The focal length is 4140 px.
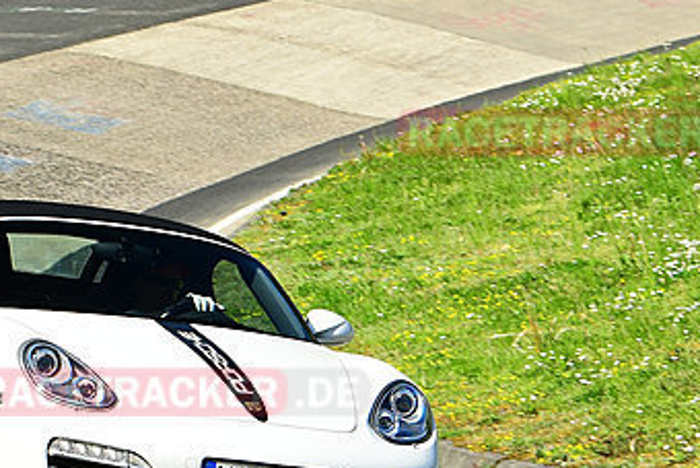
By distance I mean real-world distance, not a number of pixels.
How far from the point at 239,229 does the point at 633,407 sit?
10.1 metres

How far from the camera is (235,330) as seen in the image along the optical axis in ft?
57.0

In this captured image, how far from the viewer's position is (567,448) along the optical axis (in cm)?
2009

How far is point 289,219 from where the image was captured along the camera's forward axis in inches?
1220

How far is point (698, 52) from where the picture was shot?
3740 centimetres

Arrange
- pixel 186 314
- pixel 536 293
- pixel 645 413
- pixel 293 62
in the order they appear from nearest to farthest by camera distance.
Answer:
pixel 186 314, pixel 645 413, pixel 536 293, pixel 293 62

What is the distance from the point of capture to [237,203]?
32.5m

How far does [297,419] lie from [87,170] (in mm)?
17537

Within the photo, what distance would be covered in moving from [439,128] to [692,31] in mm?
7506

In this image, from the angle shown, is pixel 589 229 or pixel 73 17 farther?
pixel 73 17

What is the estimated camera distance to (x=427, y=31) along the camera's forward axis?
41393 mm

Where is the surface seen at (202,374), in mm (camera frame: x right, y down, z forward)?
(-568, 540, 15959)

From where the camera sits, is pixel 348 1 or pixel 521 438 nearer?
pixel 521 438

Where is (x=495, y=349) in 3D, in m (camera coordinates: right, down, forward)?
(0.83, 0.66, 23.80)

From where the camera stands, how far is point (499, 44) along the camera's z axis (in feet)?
134

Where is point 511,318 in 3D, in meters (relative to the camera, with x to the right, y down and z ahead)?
(0.97, 0.50, 24.82)

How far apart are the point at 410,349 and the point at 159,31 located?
1643 centimetres

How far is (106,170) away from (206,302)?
51.7ft

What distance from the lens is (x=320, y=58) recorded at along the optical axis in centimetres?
3979

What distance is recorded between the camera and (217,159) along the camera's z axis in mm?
34760

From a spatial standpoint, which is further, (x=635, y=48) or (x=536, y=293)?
(x=635, y=48)

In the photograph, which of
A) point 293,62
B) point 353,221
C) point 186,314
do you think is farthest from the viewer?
point 293,62

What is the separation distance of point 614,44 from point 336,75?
10.8 feet
